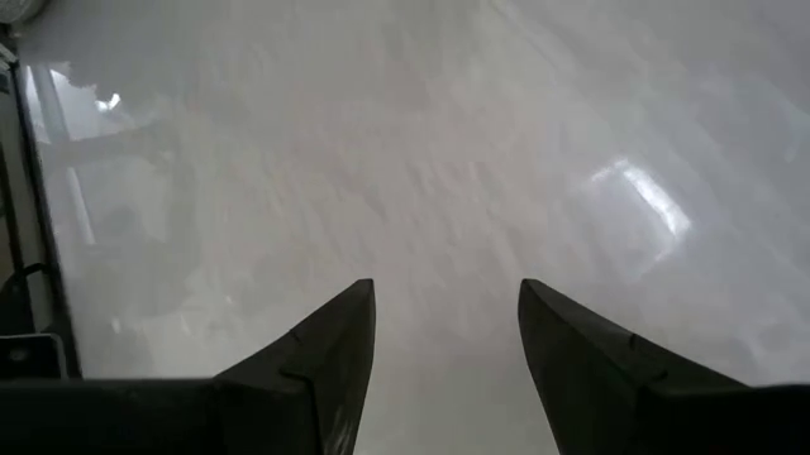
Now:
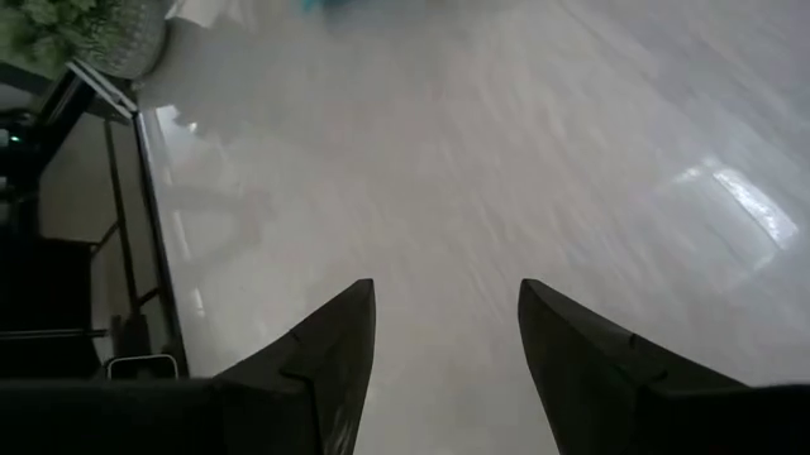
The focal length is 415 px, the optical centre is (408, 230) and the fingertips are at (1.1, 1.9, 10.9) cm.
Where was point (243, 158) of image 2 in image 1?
[156, 129]
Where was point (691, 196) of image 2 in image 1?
[604, 193]
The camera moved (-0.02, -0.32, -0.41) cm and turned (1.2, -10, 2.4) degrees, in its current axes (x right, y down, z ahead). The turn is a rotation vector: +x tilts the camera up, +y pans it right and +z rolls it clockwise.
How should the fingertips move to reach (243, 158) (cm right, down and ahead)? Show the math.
In image 1: (156, 129)
Lens distortion: small
Without the rotation = (156, 129) rotated by (-1.2, 10, -2.4) degrees = (244, 154)
Shift in y = 154 - 158 = -4 px, too small to triangulate
Estimated depth: about 31.7 cm
Right of the camera = (x - centre x) * depth / focal length = (243 - 408) * 31.7 / 415 = -12.6 cm
Down from the camera = (y - centre y) * depth / focal length = (158 - 230) * 31.7 / 415 = -5.5 cm
From the fingertips = (right, down, depth) - fingertips = (-12.6, -5.5, 31.7) - (1.1, 1.9, 10.9) = (-13.7, -7.4, 20.8) cm
If I closed now, would that point be between the fingertips? no
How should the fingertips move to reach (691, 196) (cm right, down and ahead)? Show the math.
In image 1: (604, 193)
Lens distortion: small
Without the rotation = (604, 193) rotated by (-1.2, 10, -2.4) degrees = (699, 188)
Shift in x = 699 - 691 = 8 px, too small to triangulate
Estimated depth: about 15.7 cm
Right of the camera = (x - centre x) * depth / focal length = (691 - 408) * 15.7 / 415 = 10.7 cm
Down from the camera = (y - centre y) * depth / focal length = (196 - 230) * 15.7 / 415 = -1.3 cm
From the fingertips = (right, down, depth) - fingertips = (10.7, -1.3, 15.7) - (1.1, 1.9, 10.9) = (9.6, -3.2, 4.8) cm
If I closed now, would that point be between the fingertips? no
